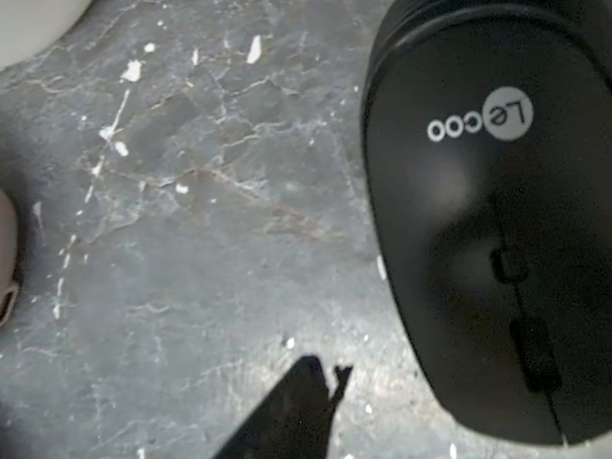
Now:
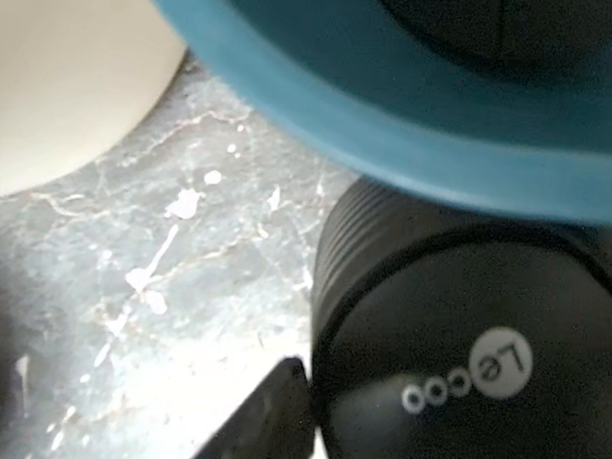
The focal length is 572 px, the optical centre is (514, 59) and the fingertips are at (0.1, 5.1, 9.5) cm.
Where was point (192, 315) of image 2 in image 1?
[147, 154]
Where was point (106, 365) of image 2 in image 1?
[93, 200]
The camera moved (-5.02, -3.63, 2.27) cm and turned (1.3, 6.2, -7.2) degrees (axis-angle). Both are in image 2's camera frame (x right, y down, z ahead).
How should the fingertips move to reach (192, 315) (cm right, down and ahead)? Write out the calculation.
Same point in image 1: (147, 154)
Lens distortion: small
Corrected for the turn = (147, 154) rotated by (-1.3, -6.2, 7.2) degrees = (40, 121)
Parallax in y = 121 - 315 = -194 px
Pixels from centre = 121 - 59 = 62 px
Depth = (focal length × move down - pixels from centre × move ahead) / parallax = (572 × (-3.63) - 62 × 2.27) / (-194) = (-2076.36 - 140.74) / (-194) = -2217.1 / (-194) = 11.4 cm
Right of the camera ≈ -6.4 cm
Down from the camera ≈ 4.8 cm
Offset = (right, down, depth) - fingertips = (-6.4, 4.8, 11.4) - (0.1, 5.1, 9.5) = (-6.5, -0.3, 1.9) cm
Would closing now pinch that exact spot? no
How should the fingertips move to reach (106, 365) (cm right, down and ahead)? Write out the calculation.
Same point in image 1: (93, 200)
Lens distortion: small
Corrected for the turn = (93, 200) rotated by (-1.3, -6.2, 7.2) degrees = (-31, 164)
Parallax in y = 164 - 365 = -201 px
Pixels from centre = 164 - 59 = 105 px
Depth = (focal length × move down - pixels from centre × move ahead) / parallax = (572 × (-3.63) - 105 × 2.27) / (-201) = (-2076.36 - 238.35) / (-201) = -2314.71 / (-201) = 11.5 cm
Right of the camera ≈ -8.2 cm
Down from the camera ≈ 5.8 cm
Offset = (right, down, depth) - fingertips = (-8.2, 5.8, 11.5) - (0.1, 5.1, 9.5) = (-8.3, 0.7, 2.0) cm
Would closing now pinch that exact spot? no
